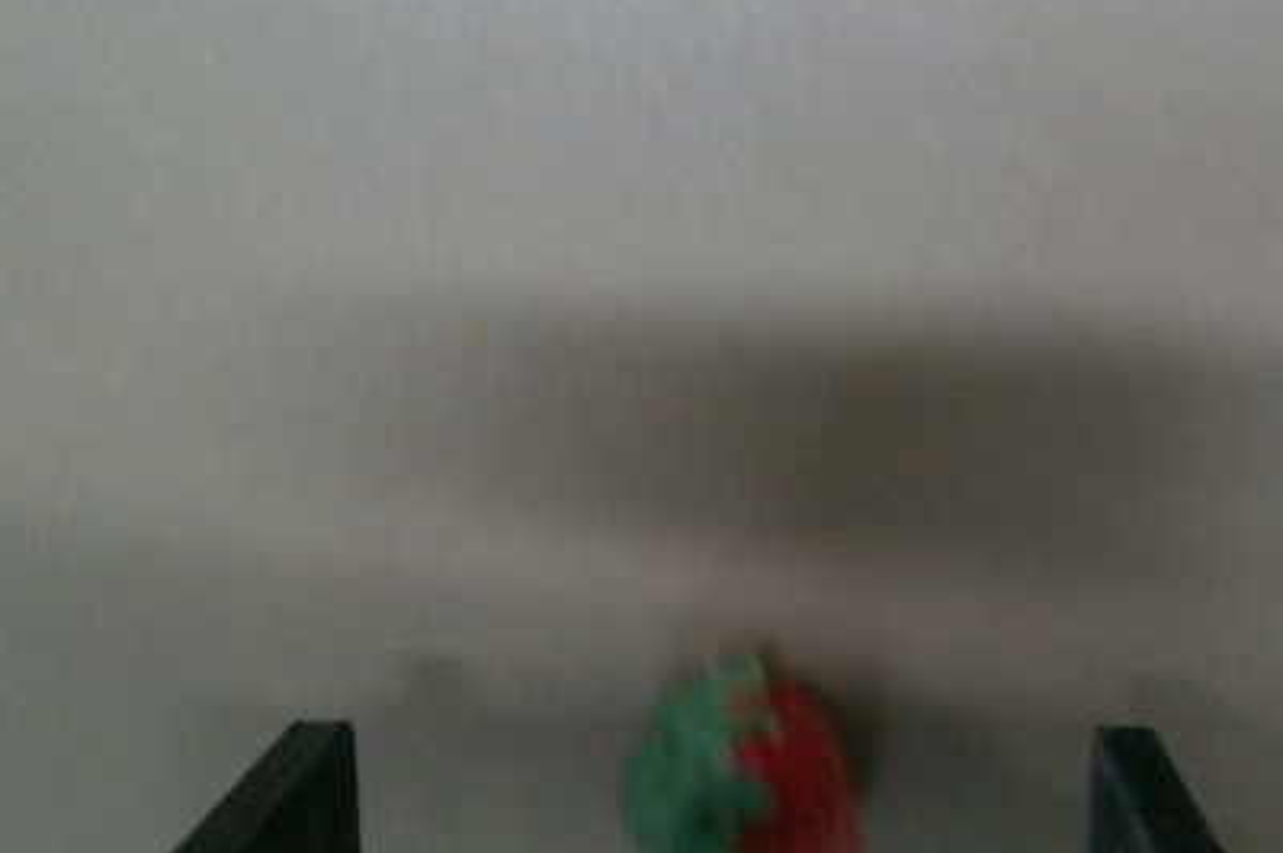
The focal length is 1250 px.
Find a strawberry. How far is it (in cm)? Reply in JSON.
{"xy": [736, 796], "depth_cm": 16.1}
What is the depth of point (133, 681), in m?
0.18
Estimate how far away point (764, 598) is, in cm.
17.7
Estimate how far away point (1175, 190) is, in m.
0.17
